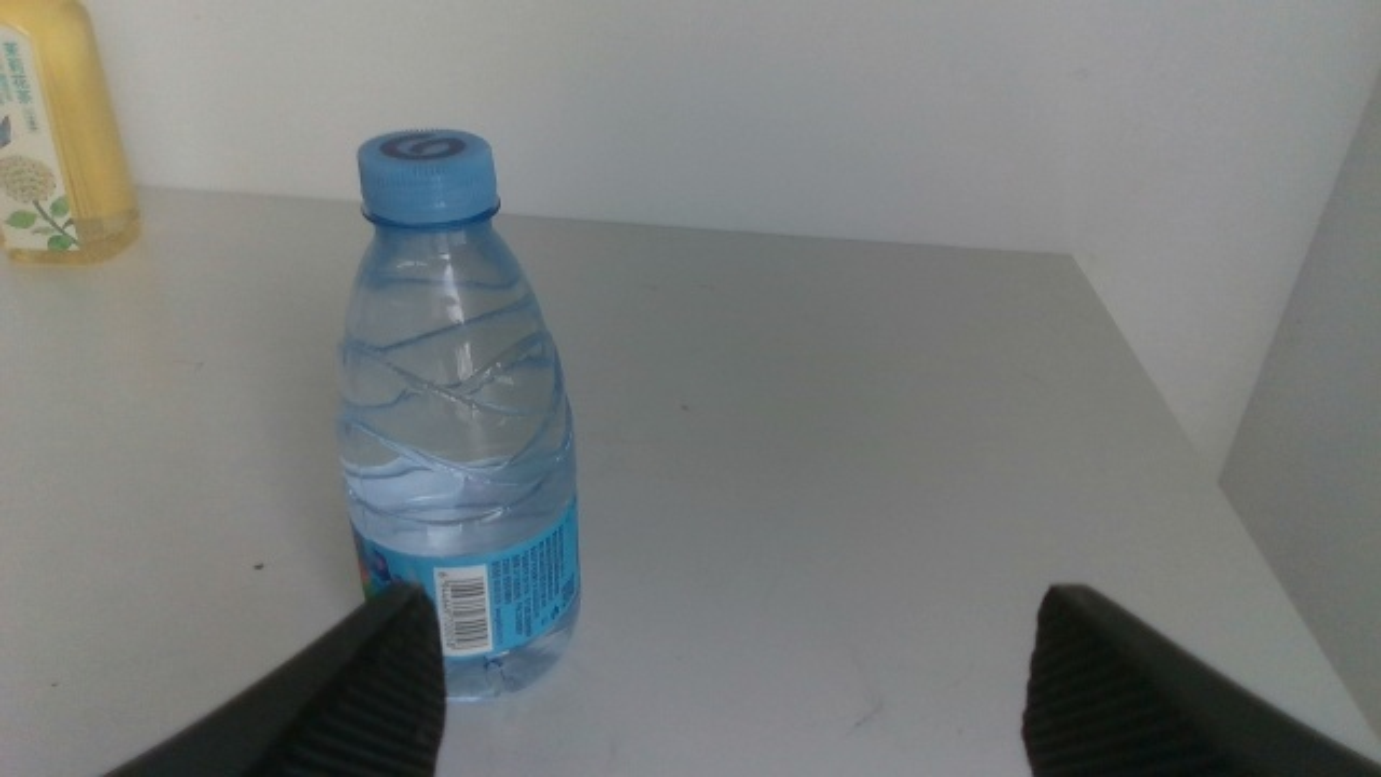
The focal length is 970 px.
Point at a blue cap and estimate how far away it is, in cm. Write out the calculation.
Pixel: (428, 186)
Edges: (361, 178), (495, 178)
Span in pixels = 495 - 361 = 134 px
Physical span ≈ 2.9 cm
Distance = focal length * physical span / span in pixels = 970 * 2.9 / 134 = 21.0 cm
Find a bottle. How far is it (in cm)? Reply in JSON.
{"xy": [454, 430], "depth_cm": 24.4}
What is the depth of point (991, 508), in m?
0.401
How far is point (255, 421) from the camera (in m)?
0.426
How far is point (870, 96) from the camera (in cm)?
59.3
